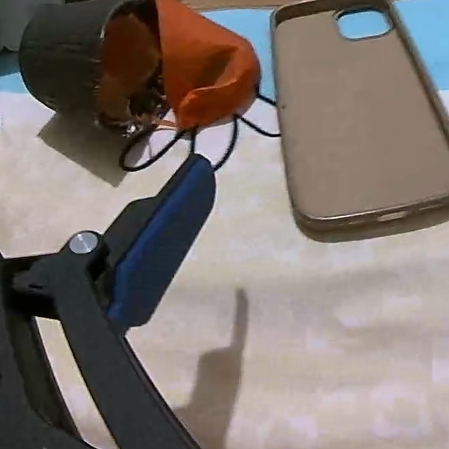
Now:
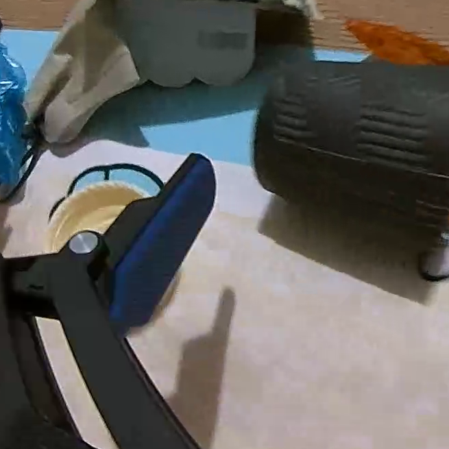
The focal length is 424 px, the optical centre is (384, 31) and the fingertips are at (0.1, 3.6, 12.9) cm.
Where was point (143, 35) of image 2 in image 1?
out of view
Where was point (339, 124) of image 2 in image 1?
[49, 34]
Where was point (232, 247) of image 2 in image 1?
[18, 145]
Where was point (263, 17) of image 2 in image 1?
out of view
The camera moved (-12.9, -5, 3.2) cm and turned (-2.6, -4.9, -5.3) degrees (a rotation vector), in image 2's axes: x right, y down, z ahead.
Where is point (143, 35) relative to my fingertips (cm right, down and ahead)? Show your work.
In image 1: out of view, so can't triangulate
Depth ≈ 19.0 cm
Right of the camera ≈ -12.3 cm
Down from the camera ≈ 0.2 cm
From the fingertips = (right, down, depth) - fingertips = (-12.3, 0.2, 19.0) - (0.1, 3.6, 12.9) = (-12.4, -3.4, 6.1) cm
Between the fingers? no
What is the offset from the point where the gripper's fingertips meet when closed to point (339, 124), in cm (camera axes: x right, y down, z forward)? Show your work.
In image 1: (49, 34)
Lens distortion: too large to triangulate
Depth ≈ 13.4 cm
Right of the camera = (x - centre x) · depth / focal length = (339 - 384) · 13.4 / 424 = -1.4 cm
Down from the camera = (y - centre y) · depth / focal length = (124 - 31) · 13.4 / 424 = 2.9 cm
From the fingertips = (right, down, depth) - fingertips = (-1.4, 2.9, 13.4) - (0.1, 3.6, 12.9) = (-1.5, -0.7, 0.5) cm
Between the fingers? maybe
